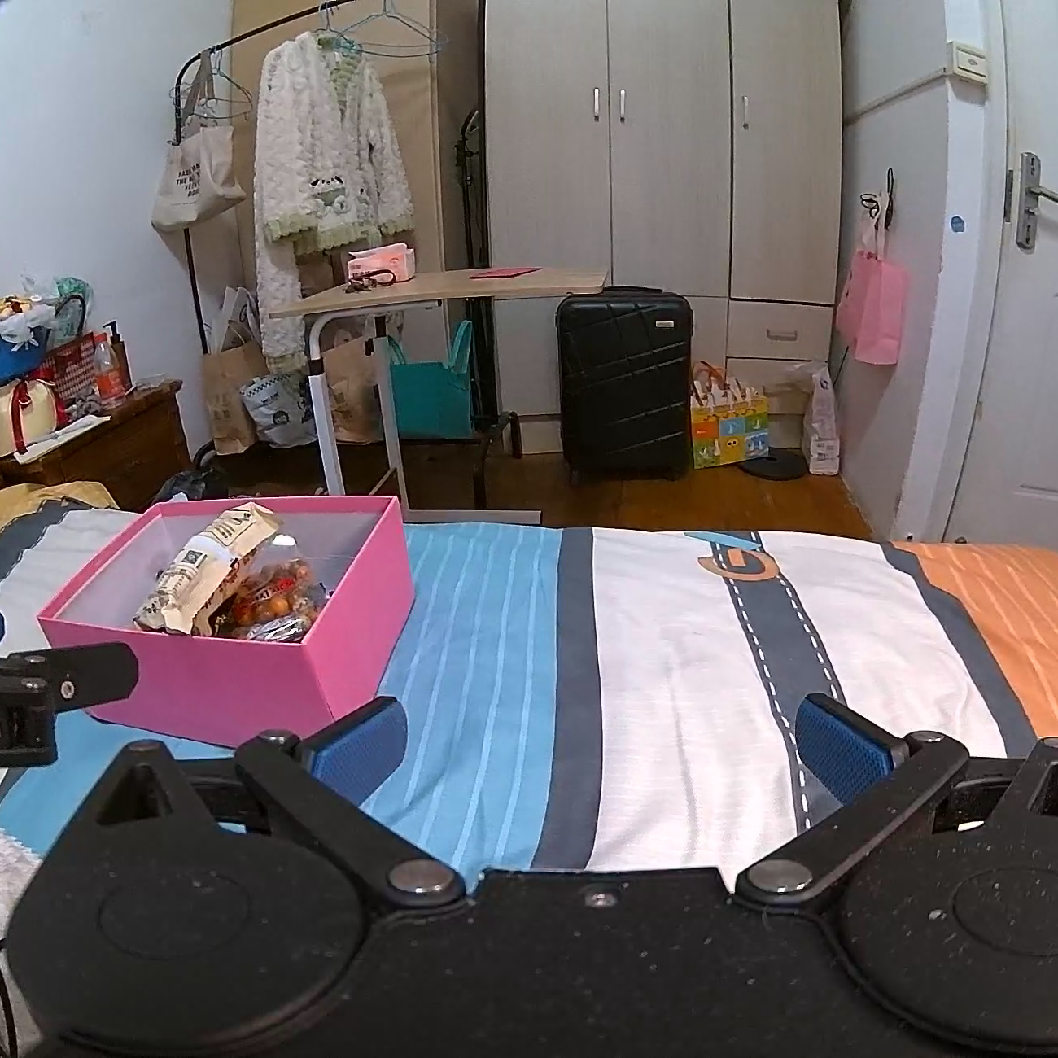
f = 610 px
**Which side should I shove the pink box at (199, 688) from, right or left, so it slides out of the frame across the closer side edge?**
right

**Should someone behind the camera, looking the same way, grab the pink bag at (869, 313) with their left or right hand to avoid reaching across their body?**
right

